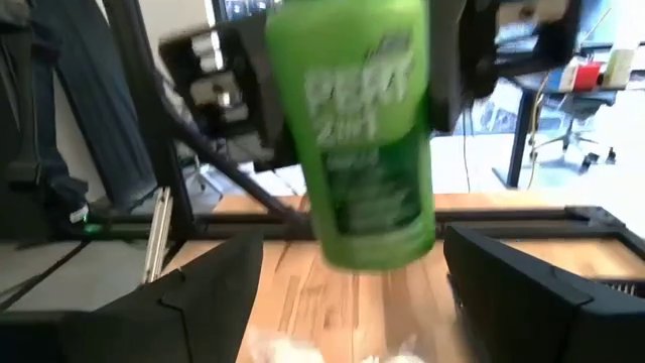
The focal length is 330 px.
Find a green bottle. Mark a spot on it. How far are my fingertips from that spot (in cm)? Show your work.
Where the fingertips would meet: pixel (361, 237), depth ≈ 10.9 cm
Green bottle: pixel (348, 45), depth ≈ 7.2 cm
Ahead = object depth - fingertip depth = 7.2 - 10.9 = -3.7 cm
Right of the fingertips ≈ -0.6 cm
Down from the fingertips ≈ -4.8 cm
Total distance = sqrt(ahead^2 + right^2 + down^2) = sqrt((-3.7)^2 + (-0.6)^2 + (-4.8)^2) = 6.1 cm
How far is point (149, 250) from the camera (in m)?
0.520
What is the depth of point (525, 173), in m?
2.657
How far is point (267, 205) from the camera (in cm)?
54.8
